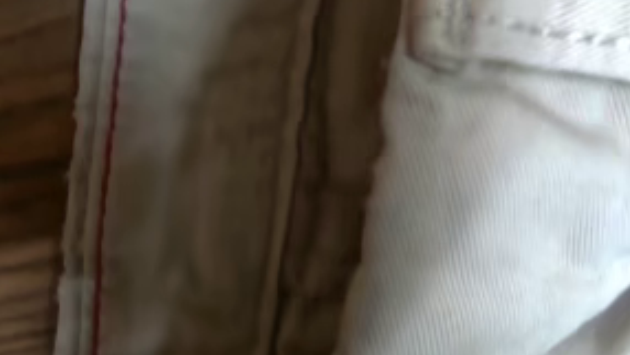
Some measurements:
For point (232, 124) versus point (620, 274), the deeper object is point (232, 124).
For point (529, 78) versus point (60, 106), the deeper object is point (60, 106).
For point (139, 208) versus point (443, 102), the deeper object is point (139, 208).
From where the picture was taken, point (322, 212) is about 13.2 cm away.
